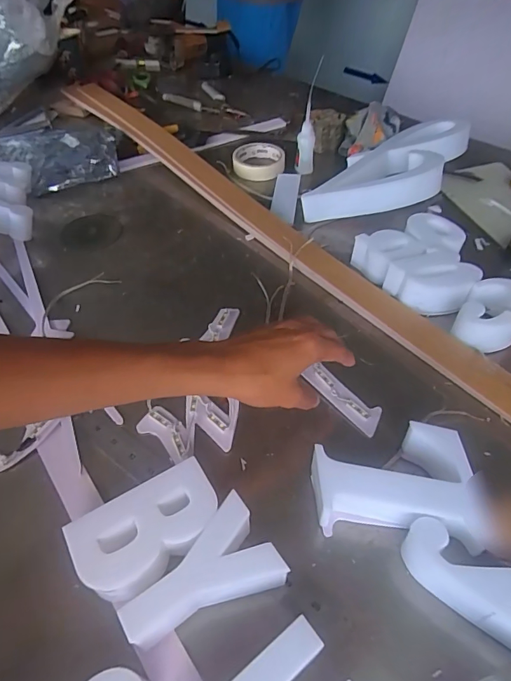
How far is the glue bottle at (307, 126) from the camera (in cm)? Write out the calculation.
Edge pixels: (321, 56), (310, 174)
True size ≈ 19.0 cm
Apparent size = √((321 − 310)² + (174 − 56)²) = 119 px
Focal length ≈ 440 px
Distance = focal length × true size ÷ apparent size = 440 × 19.0 ÷ 119 = 70.3 cm
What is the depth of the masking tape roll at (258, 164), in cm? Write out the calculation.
Edge pixels: (232, 162), (285, 162)
True size ≈ 9.2 cm
Apparent size = 285 − 232 = 53 px
Distance = focal length × true size ÷ apparent size = 440 × 9.2 ÷ 53 = 76.4 cm
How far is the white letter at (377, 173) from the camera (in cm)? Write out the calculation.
Edge pixels: (303, 218), (469, 136)
True size ≈ 28.5 cm
Apparent size = √((469 − 303)² + (218 − 136)²) = 185 px
Distance = focal length × true size ÷ apparent size = 440 × 28.5 ÷ 185 = 67.8 cm
